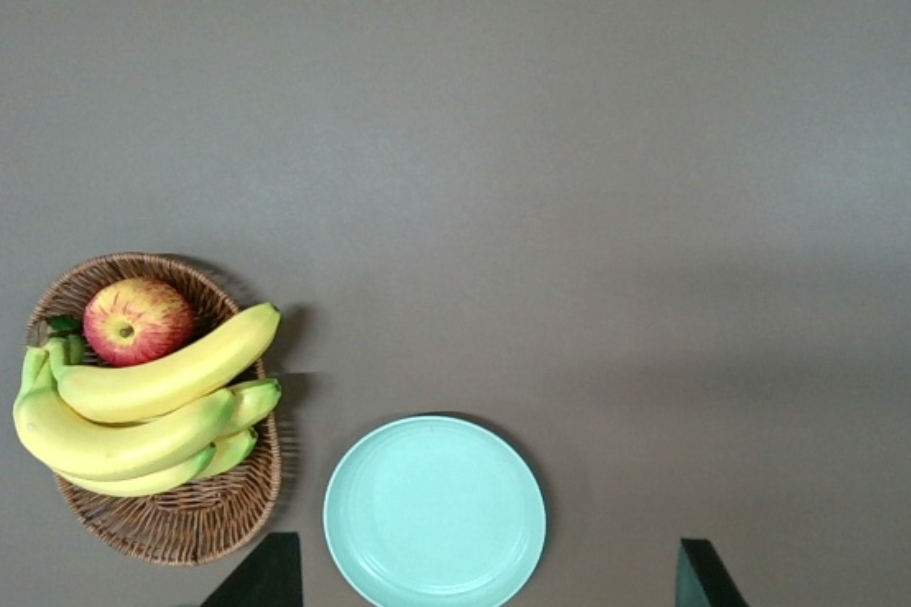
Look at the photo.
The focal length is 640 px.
The straight-line distance between the gripper tips and the apple is 44.7 centimetres.
The side of the gripper that the plate at pixel column 433, row 515 is on is the left.
The remaining forward travel before the fingers are even with the plate at pixel column 433, row 515 is 41.3 centimetres.
